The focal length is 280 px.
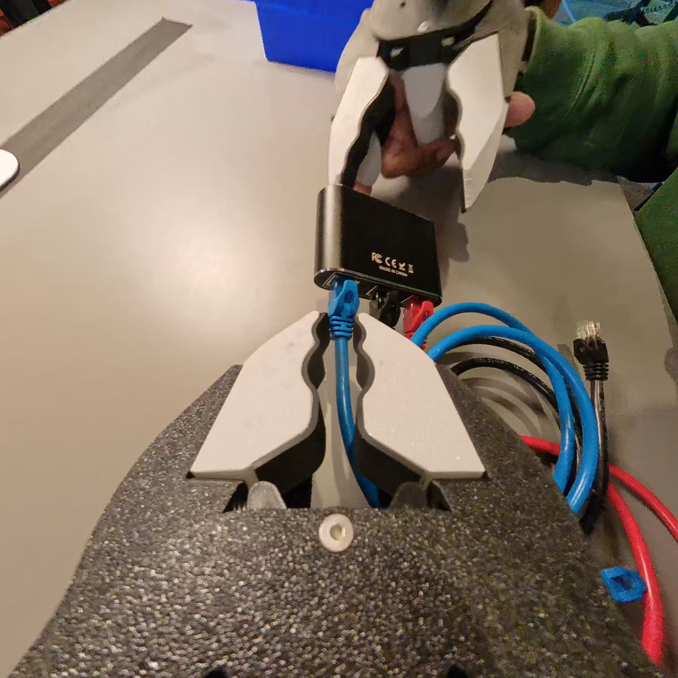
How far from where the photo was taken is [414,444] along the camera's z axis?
0.225 ft

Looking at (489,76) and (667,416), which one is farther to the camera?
(667,416)

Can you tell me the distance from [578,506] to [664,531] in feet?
0.289

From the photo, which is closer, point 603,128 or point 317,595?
point 317,595

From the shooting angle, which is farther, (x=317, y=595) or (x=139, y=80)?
(x=139, y=80)

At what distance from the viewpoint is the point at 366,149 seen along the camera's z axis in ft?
0.630

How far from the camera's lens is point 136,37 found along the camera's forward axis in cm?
38.3

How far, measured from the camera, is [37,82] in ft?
1.046

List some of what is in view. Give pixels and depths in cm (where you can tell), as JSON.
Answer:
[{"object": "black switch", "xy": [378, 238], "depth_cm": 14.7}, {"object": "blue bin", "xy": [304, 33], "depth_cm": 34.6}, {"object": "loose black plug", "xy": [590, 348], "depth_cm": 18.1}, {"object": "green sleeve", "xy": [605, 91], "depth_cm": 25.3}, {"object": "blue cord", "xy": [345, 385]}]

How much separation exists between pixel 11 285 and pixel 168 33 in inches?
17.07

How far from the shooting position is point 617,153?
29.5cm

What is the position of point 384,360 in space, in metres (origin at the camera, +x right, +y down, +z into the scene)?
(0.015, 0.007, 0.096)

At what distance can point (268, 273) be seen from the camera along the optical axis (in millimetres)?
225

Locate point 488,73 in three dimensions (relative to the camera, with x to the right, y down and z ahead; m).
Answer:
(0.083, -0.147, 0.157)

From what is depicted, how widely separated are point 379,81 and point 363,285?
141 mm

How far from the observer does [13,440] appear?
15.9 cm

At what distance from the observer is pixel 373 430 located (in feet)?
0.237

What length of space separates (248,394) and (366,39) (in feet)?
0.781
